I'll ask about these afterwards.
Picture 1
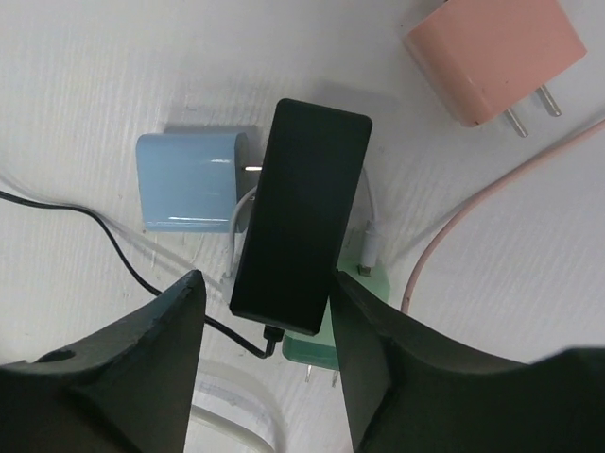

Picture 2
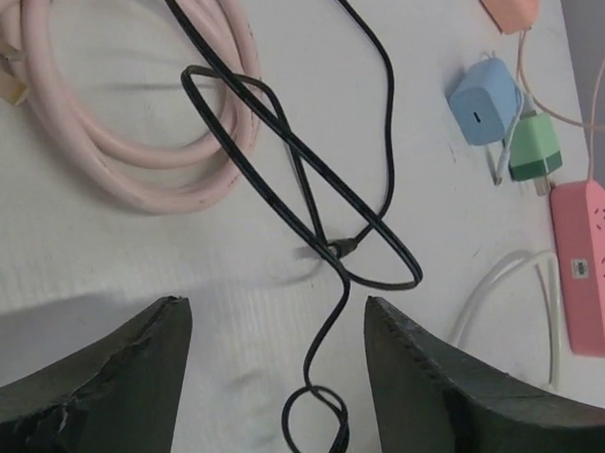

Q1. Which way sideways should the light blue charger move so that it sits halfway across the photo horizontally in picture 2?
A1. left

